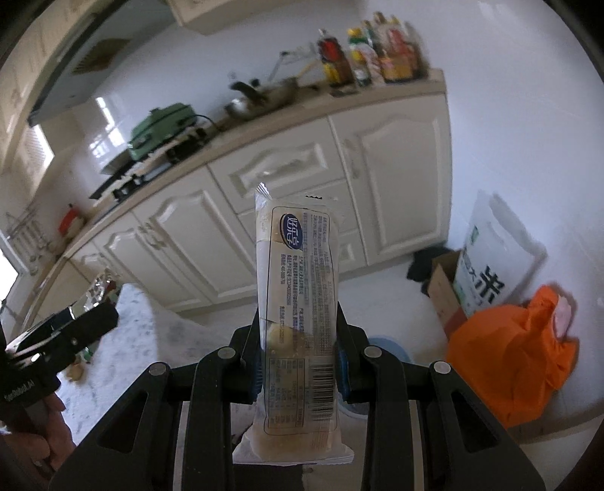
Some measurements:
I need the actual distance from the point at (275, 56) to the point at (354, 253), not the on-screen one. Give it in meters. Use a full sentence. Measured point to point, the point at (275, 56) and the point at (354, 253) are 0.976m apart.
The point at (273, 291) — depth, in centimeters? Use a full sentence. From the lens, the point at (273, 291) is about 9.6cm away.
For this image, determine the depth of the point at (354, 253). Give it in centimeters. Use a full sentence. The camera is separated from the point at (354, 253) by 93.0cm.
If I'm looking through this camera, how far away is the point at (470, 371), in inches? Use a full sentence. The point at (470, 371) lies at roughly 13.6in from the camera.
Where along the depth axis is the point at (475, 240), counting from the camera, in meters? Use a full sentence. The depth of the point at (475, 240) is 0.496m.
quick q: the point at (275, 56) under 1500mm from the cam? yes
